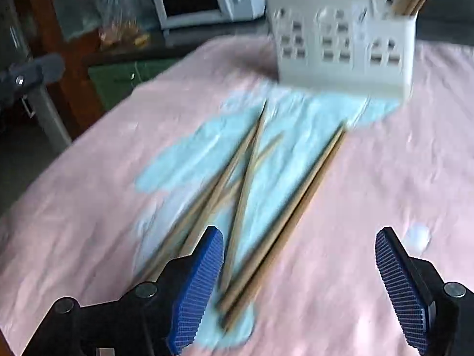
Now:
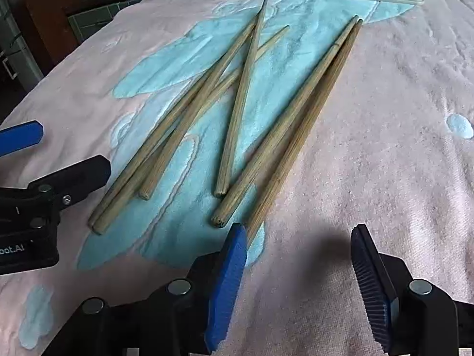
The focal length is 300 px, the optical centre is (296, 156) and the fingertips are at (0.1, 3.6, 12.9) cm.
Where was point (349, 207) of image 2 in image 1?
[314, 307]
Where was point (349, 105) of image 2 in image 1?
[326, 218]
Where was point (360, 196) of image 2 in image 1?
[323, 299]
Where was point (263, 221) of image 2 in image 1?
[252, 313]
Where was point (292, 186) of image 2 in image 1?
[275, 286]
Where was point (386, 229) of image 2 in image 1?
[339, 324]
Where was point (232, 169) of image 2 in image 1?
[232, 271]
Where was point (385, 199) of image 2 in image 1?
[342, 302]
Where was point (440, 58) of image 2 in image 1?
[413, 165]
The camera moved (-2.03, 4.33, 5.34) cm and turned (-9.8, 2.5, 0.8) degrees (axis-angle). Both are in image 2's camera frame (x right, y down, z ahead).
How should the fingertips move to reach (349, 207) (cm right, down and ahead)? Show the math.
In image 1: (314, 307)
Lens distortion: significant, but it mostly cancels in the depth
Without the rotation = (314, 307) rotated by (9.8, -2.5, -0.8) degrees = (302, 247)
Parallax in x = 302 - 349 = -47 px
Pixels from centre = 302 - 296 = 6 px
Depth = (focal length * move right - pixels from centre * move ahead) / parallax = (300 * (-2.03) - 6 * 5.34) / (-47) = (-609 - 32.04) / (-47) = -641.04 / (-47) = 13.6 cm
Right of the camera = (x - centre x) * depth / focal length = (349 - 296) * 13.6 / 300 = 2.4 cm
Down from the camera = (y - centre y) * depth / focal length = (207 - 156) * 13.6 / 300 = 2.3 cm
From the fingertips = (right, down, depth) - fingertips = (2.4, 2.3, 13.6) - (0.1, 3.6, 12.9) = (2.3, -1.3, 0.7) cm
Between the fingers? maybe
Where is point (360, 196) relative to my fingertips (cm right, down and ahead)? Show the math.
In image 1: (323, 299)
Lens distortion: significant, but it mostly cancels in the depth
Without the rotation = (323, 299) rotated by (9.8, -2.5, -0.8) degrees = (310, 240)
Parallax in x = 310 - 360 = -50 px
Pixels from centre = 310 - 296 = 14 px
Depth = (focal length * move right - pixels from centre * move ahead) / parallax = (300 * (-2.03) - 14 * 5.34) / (-50) = (-609 - 74.76) / (-50) = -683.76 / (-50) = 13.7 cm
Right of the camera = (x - centre x) * depth / focal length = (360 - 296) * 13.7 / 300 = 2.9 cm
Down from the camera = (y - centre y) * depth / focal length = (196 - 156) * 13.7 / 300 = 1.8 cm
From the fingertips = (right, down, depth) - fingertips = (2.9, 1.8, 13.7) - (0.1, 3.6, 12.9) = (2.8, -1.8, 0.8) cm
Between the fingers? maybe
